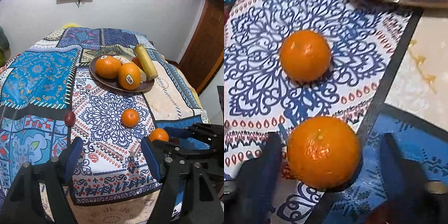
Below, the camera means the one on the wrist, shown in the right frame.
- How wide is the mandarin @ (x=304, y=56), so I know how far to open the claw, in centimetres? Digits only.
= 3.3
